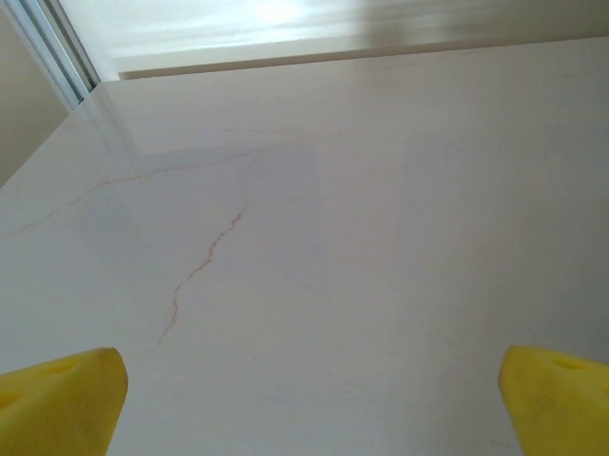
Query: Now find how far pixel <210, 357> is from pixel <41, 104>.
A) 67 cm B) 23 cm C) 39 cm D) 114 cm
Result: C
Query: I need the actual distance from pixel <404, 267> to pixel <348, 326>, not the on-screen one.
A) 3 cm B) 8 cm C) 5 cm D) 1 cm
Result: C
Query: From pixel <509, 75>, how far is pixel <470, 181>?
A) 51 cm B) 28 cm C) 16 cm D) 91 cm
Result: C
